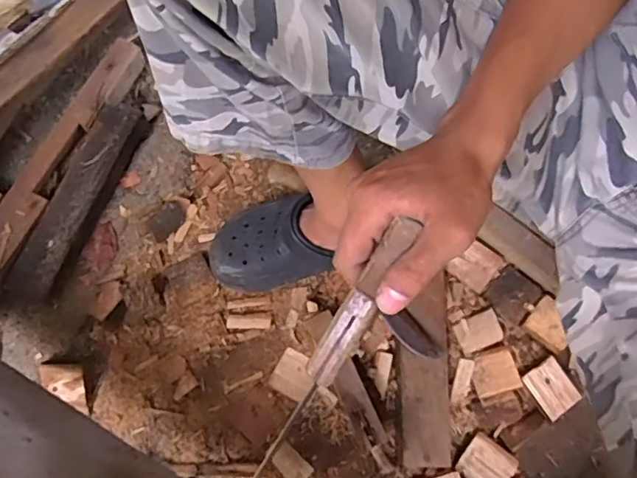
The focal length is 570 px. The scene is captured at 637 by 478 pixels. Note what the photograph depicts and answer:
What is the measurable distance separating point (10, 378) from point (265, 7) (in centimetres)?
58.3

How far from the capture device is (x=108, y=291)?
2.663 ft

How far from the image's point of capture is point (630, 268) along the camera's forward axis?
1.498 ft

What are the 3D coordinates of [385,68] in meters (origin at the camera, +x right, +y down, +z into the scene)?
(0.050, -0.128, 0.430)

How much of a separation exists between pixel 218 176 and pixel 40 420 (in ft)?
1.34

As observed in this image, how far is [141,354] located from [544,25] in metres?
0.65

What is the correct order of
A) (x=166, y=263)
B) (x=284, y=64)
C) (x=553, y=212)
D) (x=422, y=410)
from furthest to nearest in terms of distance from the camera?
(x=166, y=263) > (x=422, y=410) > (x=553, y=212) > (x=284, y=64)

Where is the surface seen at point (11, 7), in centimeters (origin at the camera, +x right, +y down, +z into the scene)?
(-48.9, -36.9, 91.4)

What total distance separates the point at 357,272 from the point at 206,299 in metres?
0.50

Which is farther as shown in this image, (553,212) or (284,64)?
(553,212)

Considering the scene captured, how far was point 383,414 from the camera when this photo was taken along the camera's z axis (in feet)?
2.54

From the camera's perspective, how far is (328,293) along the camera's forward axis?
80.7 centimetres

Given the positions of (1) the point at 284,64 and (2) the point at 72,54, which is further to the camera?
(2) the point at 72,54

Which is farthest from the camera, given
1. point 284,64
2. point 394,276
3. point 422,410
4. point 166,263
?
point 166,263

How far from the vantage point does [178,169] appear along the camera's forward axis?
0.87 m

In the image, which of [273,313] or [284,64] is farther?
[273,313]

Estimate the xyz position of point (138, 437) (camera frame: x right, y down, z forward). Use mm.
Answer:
(-243, 268, 775)

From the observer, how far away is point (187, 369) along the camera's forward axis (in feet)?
2.55

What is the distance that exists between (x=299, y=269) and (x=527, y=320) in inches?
12.67

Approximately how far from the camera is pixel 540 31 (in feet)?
1.19

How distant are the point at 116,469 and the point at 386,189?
1.626 ft

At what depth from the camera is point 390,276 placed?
33.1 centimetres

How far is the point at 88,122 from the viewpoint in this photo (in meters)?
0.86
